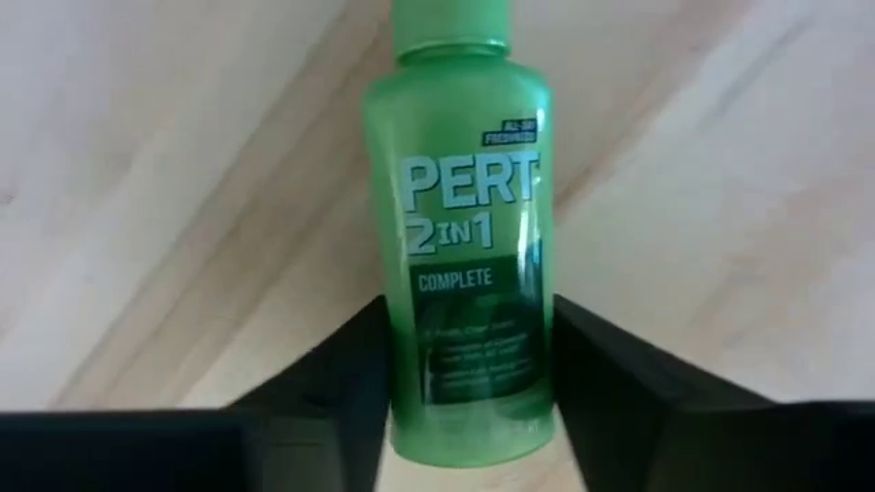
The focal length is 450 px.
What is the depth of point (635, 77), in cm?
10.0
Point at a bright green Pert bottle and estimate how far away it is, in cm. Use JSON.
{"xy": [457, 111], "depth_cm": 7.6}
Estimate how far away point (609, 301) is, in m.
0.11
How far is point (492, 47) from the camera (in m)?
0.08
